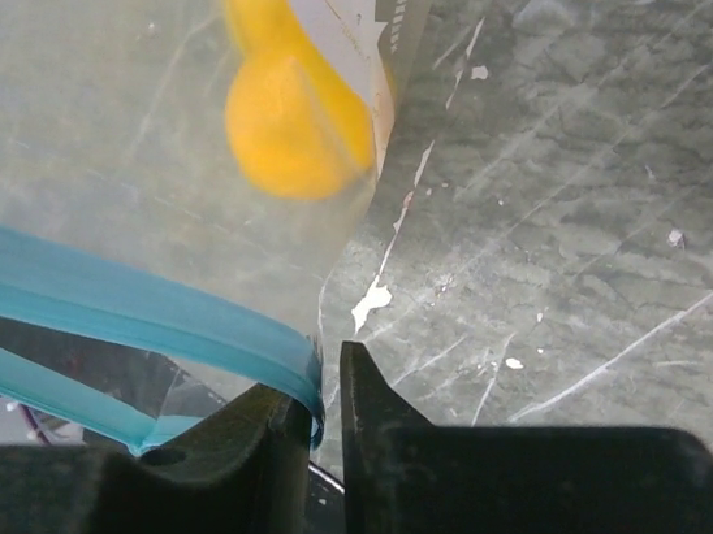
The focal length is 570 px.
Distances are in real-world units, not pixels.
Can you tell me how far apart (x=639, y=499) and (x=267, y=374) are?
3.44 inches

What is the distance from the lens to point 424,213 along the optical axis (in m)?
0.290

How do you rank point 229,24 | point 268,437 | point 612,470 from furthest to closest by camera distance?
point 229,24 → point 268,437 → point 612,470

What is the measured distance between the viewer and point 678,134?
23.2 cm

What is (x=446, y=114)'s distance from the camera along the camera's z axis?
0.273m

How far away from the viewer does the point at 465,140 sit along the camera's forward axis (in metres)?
0.272

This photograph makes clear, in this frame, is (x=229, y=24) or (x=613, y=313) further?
(x=229, y=24)

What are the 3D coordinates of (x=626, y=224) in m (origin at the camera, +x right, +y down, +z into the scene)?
(0.118, -0.019, 0.248)

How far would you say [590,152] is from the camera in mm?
248

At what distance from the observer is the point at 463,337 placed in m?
0.296

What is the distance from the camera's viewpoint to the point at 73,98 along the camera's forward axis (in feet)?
1.269

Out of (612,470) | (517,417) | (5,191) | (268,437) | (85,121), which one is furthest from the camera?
(5,191)

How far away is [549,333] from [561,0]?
0.149 meters

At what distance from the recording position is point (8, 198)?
1.469 ft

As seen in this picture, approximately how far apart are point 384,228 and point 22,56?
0.301m

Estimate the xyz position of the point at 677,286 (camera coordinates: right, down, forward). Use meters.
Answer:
(0.139, 0.009, 0.244)

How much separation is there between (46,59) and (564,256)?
0.365 meters

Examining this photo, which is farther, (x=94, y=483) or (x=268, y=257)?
(x=268, y=257)

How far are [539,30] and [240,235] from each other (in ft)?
0.657

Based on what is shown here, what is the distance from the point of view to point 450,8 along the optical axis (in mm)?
261

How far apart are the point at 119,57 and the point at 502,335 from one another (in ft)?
0.956

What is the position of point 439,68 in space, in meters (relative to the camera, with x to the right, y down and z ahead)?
(0.039, -0.094, 0.270)
